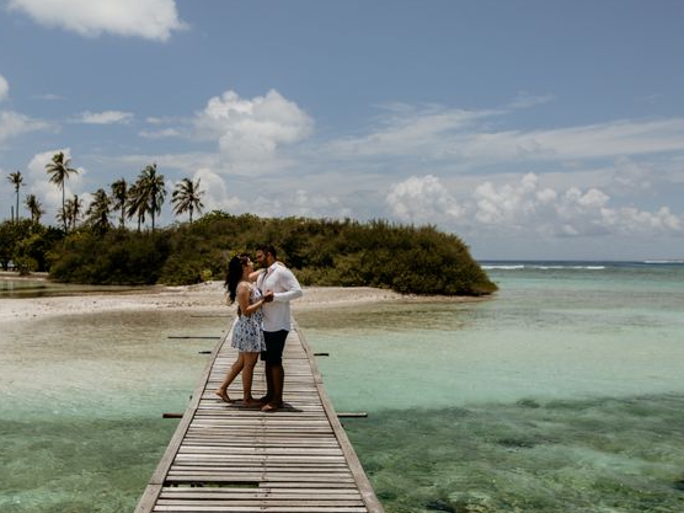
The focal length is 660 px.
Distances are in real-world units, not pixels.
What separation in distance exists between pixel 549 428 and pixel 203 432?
579 centimetres

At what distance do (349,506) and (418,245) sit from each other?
36068mm

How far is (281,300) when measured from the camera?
26.3ft

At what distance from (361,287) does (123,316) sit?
57.4 feet

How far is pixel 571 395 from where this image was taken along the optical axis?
524 inches

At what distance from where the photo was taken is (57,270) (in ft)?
190

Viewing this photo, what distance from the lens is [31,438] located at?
8.82 meters

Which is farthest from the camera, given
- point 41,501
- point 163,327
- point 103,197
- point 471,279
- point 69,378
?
point 103,197

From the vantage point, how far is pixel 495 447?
9556mm

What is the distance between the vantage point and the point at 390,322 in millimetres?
25114

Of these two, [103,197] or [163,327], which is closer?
[163,327]

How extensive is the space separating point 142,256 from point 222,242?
26.4ft

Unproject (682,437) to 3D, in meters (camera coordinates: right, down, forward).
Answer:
(4.93, 2.69, 10.44)

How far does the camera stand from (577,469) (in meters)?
8.66

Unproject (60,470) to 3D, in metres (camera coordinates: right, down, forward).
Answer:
(-3.44, 2.63, 7.59)

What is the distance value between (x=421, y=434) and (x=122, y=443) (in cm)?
440

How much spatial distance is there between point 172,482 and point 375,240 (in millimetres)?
37171

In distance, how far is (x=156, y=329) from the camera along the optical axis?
21.5 meters

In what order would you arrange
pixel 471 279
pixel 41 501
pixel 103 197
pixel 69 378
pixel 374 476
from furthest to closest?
pixel 103 197 → pixel 471 279 → pixel 69 378 → pixel 374 476 → pixel 41 501

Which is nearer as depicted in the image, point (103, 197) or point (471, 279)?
point (471, 279)

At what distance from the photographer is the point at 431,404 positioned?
39.5 feet

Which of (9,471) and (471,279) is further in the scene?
(471,279)

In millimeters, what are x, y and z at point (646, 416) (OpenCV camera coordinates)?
(4989, 2691, 11746)
